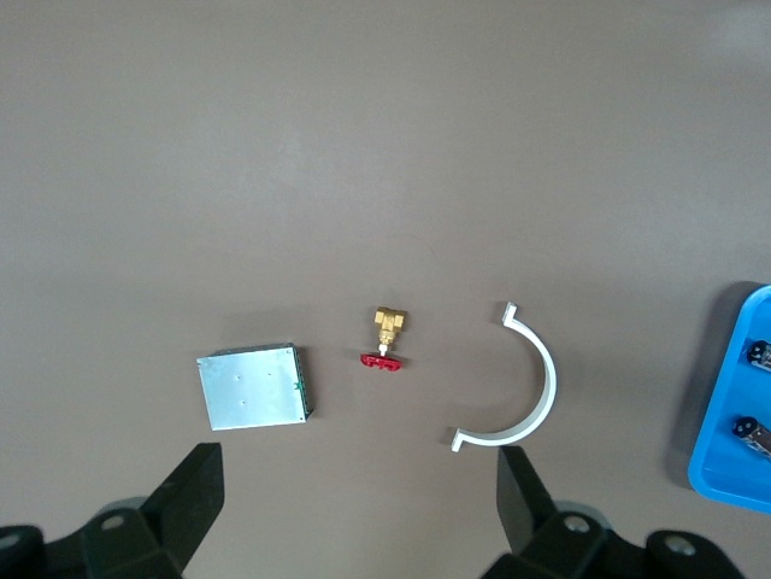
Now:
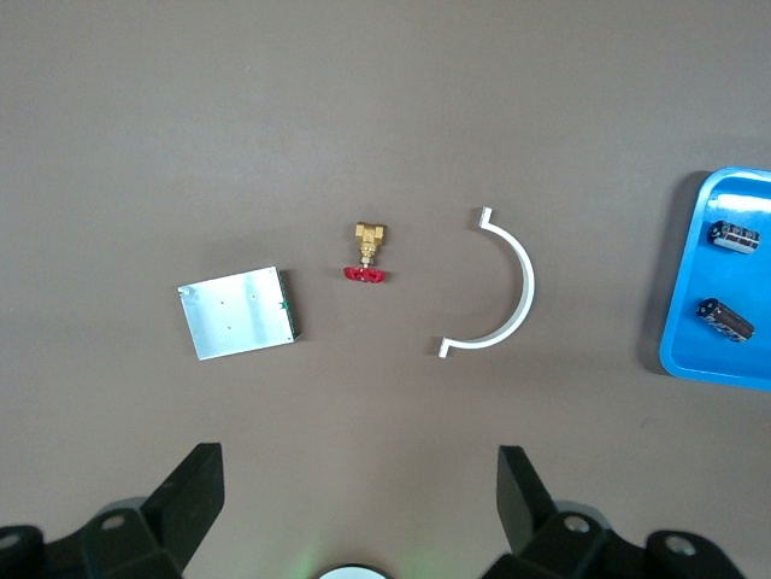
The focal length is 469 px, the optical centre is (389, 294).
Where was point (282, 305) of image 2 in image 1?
[297, 386]
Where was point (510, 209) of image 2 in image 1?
[536, 306]
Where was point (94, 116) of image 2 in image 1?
[133, 185]
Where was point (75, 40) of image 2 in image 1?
[122, 114]
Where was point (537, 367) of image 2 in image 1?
[554, 468]
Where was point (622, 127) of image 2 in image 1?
[661, 230]
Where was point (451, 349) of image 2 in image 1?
[464, 443]
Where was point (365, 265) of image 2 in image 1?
[382, 354]
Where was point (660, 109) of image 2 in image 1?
[704, 215]
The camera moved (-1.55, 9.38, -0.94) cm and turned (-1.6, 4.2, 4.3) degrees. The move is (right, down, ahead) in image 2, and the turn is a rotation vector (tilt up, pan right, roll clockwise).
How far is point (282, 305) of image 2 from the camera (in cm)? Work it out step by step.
Same point in image 1: (297, 386)
Lens distortion: small
With the camera's turn undone = (297, 386) rotated by (1.6, -4.2, -4.3) degrees = (268, 382)
Disparity in y = 382 - 305 = 77 px
Pixels from centre = 382 - 294 = 88 px
Depth = (focal length * move down - pixels from centre * move ahead) / disparity = (469 * 9.38 - 88 * (-0.94)) / 77 = (4399.22 - (-82.72)) / 77 = 4481.94 / 77 = 58.2 cm
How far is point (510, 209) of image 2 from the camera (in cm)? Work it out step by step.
Same point in image 1: (536, 306)
Lens distortion: small
With the camera's turn undone = (536, 306) rotated by (1.6, -4.2, -4.3) degrees = (499, 283)
Disparity in y = 283 - 209 = 74 px
Pixels from centre = 283 - 294 = -11 px
Depth = (focal length * move down - pixels from centre * move ahead) / disparity = (469 * 9.38 - (-11) * (-0.94)) / 74 = (4399.22 - 10.34) / 74 = 4388.88 / 74 = 59.3 cm
